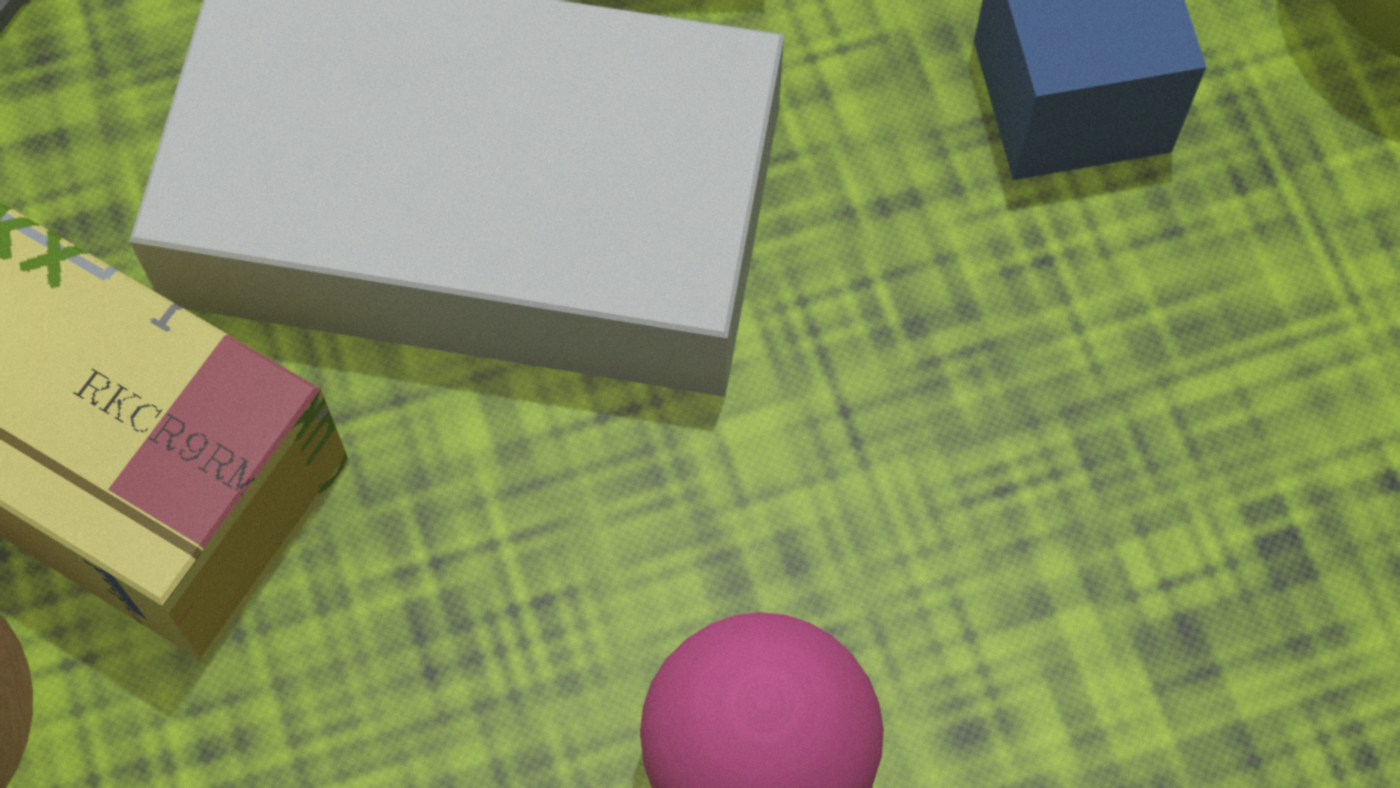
**Could you estimate how far the box seen at x=470, y=179 is from the camera, in cm? Round it. Answer in a sentence.**
It's 41 cm away.

**depth from camera for the ball seen at x=761, y=710
(in cm) Round it. Answer in a sentence.**
The ball seen at x=761, y=710 sits about 36 cm away.

**How far back from the lens is pixel x=677, y=413, in cm? Round it. Tell me briefly.**
Close to 42 cm.

**Camera distance of the cube seen at x=1087, y=79, in cm? Round it. Tell me briefly.**
About 41 cm.

